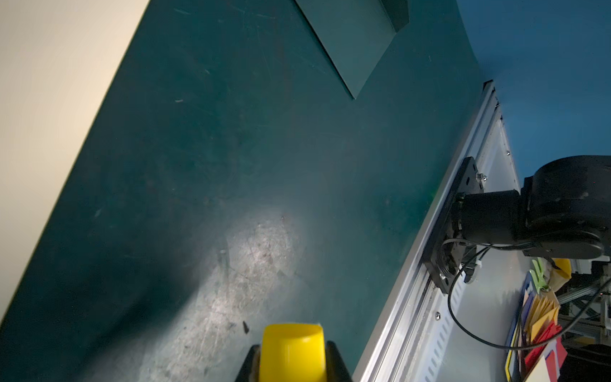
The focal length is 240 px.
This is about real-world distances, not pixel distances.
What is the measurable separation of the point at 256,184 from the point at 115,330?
0.102m

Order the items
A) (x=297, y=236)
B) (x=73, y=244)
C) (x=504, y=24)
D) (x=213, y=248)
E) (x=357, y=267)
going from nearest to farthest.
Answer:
(x=73, y=244) → (x=213, y=248) → (x=297, y=236) → (x=357, y=267) → (x=504, y=24)

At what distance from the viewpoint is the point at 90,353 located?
0.322 ft

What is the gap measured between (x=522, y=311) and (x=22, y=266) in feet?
2.294

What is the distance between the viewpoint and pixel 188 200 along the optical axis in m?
0.132

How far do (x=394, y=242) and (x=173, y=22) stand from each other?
0.815 ft

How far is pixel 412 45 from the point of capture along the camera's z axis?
31.1cm

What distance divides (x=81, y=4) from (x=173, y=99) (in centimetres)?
5.0

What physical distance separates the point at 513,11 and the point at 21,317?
1.997 feet

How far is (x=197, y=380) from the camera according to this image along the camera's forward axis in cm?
12.4

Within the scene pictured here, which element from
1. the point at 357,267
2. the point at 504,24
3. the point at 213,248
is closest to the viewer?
the point at 213,248

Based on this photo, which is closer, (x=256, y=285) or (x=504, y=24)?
(x=256, y=285)

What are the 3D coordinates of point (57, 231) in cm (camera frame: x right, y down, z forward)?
(-10.7, 1.6, 9.6)

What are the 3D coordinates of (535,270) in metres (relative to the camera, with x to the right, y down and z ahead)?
(0.526, 0.171, 0.572)

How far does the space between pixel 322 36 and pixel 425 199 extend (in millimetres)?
209

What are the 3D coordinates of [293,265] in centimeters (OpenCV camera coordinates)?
(-0.9, 5.1, 17.2)

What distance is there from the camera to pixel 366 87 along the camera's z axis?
24.5cm

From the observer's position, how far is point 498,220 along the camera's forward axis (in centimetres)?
29.8

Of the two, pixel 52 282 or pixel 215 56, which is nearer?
pixel 52 282

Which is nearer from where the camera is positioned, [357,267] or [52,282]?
[52,282]

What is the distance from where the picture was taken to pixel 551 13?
0.388 m

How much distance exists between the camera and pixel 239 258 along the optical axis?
5.80 inches

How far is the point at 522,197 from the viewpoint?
0.966ft
